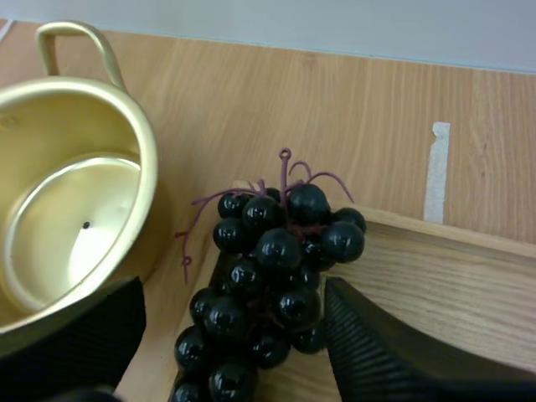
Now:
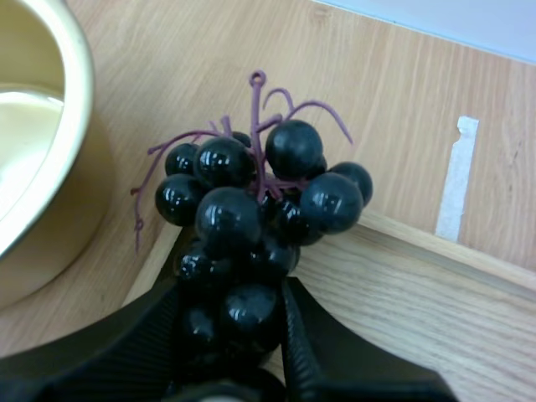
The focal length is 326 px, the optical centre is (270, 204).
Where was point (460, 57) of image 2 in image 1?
[429, 74]
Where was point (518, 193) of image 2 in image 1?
[490, 177]
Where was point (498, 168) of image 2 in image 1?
[471, 160]
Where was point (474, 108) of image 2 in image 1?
[445, 114]
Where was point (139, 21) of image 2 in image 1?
[173, 90]
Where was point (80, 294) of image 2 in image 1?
[159, 297]
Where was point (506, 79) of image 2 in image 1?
[470, 86]
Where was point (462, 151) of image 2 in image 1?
[439, 150]
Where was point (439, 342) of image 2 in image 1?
[432, 301]
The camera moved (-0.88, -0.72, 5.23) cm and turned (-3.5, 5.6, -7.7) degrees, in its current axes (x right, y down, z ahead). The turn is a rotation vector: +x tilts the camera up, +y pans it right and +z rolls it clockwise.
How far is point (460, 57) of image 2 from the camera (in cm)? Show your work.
Same point in image 1: (429, 74)
Lens distortion: small
Corrected for the turn = (429, 74) rotated by (3.5, -5.6, 7.7) degrees = (411, 77)
Parallax in x = 411 - 460 = -49 px
Pixels from centre = 411 - 270 = 141 px
Depth = (focal length * move right - pixels from centre * move ahead) / parallax = (326 * (-0.88) - 141 * 5.23) / (-49) = (-286.88 - 737.43) / (-49) = -1024.31 / (-49) = 20.9 cm
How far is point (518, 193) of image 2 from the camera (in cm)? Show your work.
Same point in image 1: (490, 177)
Lens distortion: small
Corrected for the turn = (490, 177) rotated by (3.5, -5.6, 7.7) degrees = (450, 185)
Parallax in x = 450 - 518 = -68 px
Pixels from centre = 450 - 270 = 180 px
Depth = (focal length * move right - pixels from centre * move ahead) / parallax = (326 * (-0.88) - 180 * 5.23) / (-68) = (-286.88 - 941.4) / (-68) = -1228.28 / (-68) = 18.1 cm
